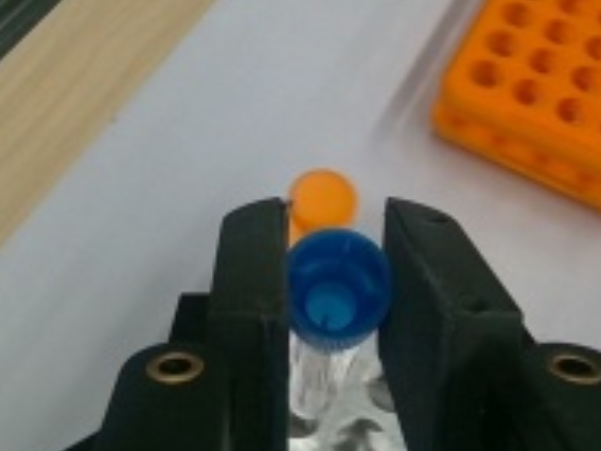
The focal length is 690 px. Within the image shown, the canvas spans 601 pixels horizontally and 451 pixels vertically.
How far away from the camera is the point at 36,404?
11.75 inches

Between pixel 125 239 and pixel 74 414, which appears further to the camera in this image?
pixel 125 239

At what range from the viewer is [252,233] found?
9.6 cm

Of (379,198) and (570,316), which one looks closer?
(570,316)

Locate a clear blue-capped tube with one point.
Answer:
(335,293)

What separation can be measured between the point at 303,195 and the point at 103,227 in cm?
16.6

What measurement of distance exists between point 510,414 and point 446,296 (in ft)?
0.047

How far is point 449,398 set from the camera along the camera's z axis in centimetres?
7.8

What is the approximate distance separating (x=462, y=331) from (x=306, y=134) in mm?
302

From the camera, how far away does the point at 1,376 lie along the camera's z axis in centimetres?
30.3

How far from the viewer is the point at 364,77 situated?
15.40 inches

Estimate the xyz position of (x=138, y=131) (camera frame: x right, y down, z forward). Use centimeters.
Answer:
(-8.7, -5.1, 36.6)

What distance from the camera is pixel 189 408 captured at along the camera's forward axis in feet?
0.212

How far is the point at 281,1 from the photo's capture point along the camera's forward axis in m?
0.415

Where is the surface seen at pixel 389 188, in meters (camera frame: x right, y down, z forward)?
(0.046, -0.019, 0.359)

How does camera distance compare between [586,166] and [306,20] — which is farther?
[306,20]

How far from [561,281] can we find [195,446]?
311 millimetres

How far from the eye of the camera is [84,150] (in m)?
0.385
